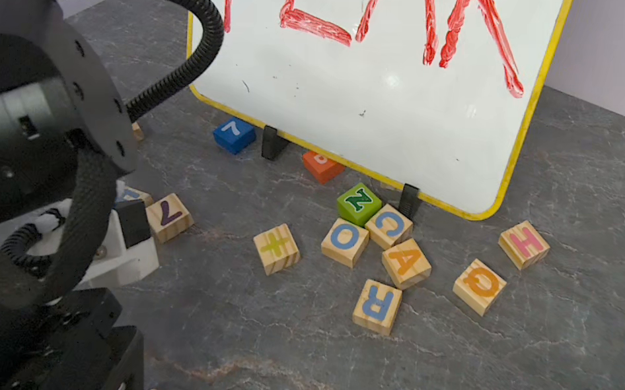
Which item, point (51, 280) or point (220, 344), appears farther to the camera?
point (220, 344)

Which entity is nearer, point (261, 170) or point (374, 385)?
point (374, 385)

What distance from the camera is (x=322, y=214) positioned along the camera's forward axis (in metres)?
0.414

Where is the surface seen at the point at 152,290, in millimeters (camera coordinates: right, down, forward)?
(-124, 70, 384)

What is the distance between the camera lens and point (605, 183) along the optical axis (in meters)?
0.401

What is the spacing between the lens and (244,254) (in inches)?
15.60

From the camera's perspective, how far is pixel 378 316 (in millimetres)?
332

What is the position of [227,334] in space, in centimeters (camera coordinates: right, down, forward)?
(-6.0, 9.7, 35.3)

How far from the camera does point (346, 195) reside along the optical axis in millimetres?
398

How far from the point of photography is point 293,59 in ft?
1.372

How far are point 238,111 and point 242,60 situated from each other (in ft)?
0.164

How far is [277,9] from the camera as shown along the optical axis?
411 mm

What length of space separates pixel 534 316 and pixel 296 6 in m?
0.318

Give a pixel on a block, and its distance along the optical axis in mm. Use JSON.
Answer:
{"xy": [405, 262], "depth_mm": 357}

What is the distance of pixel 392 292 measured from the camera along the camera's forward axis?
341 millimetres

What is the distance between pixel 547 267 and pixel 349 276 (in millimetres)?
169

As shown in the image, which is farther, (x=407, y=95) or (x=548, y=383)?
(x=407, y=95)

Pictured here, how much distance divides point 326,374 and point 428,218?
156 mm
